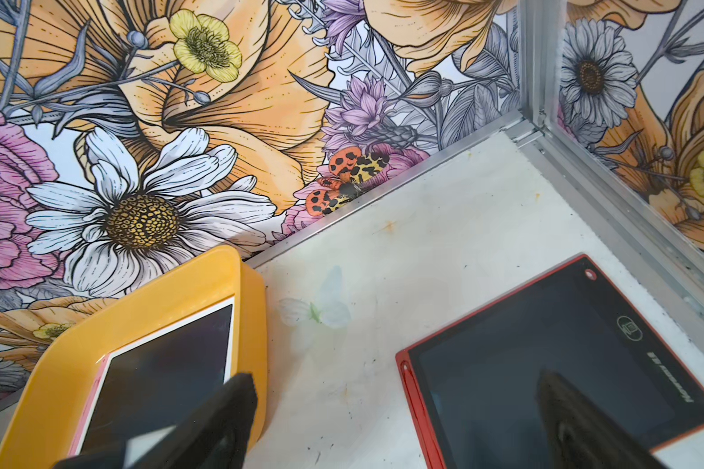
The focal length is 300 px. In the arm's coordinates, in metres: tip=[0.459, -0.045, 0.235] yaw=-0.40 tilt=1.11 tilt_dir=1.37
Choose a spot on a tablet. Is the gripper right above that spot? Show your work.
Tablet: at (566, 325)
Where the gripper would land: (490, 420)
Gap right in the image ≈ 0.083 m
Gap up in the image ≈ 0.072 m
Image right, in the arm's axes = (cos(yaw), sin(yaw)) = (cos(-0.40), sin(-0.40)) = (0.921, -0.389)
Image up, in the arm's axes = (-sin(yaw), cos(yaw)) = (0.389, 0.921)
Move = gap right * image right + gap up * image up = 0.083 * (0.921, -0.389) + 0.072 * (0.389, 0.921) = (0.104, 0.034) m
New position = tip + move = (0.459, -0.045) + (0.104, 0.034) = (0.563, -0.011) m
Distance to move = sqrt(0.104^2 + 0.034^2) = 0.109 m
Lined up (within 0.02 m)? 0.109 >= 0.02, so no
